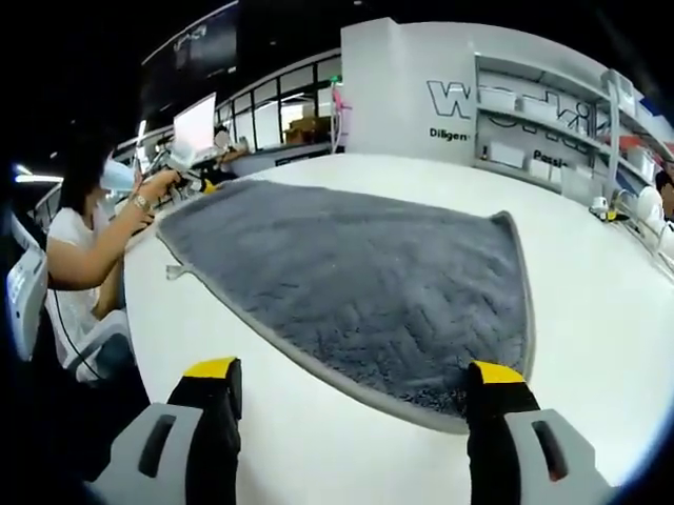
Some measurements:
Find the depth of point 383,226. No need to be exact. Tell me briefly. Somewhere near 29 cm.
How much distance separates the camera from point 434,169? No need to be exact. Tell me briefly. About 72 cm from the camera.
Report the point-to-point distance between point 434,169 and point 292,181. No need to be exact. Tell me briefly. Looks like 50 cm.
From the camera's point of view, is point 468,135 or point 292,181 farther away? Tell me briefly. I think point 468,135.
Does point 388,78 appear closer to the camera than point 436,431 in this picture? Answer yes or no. no
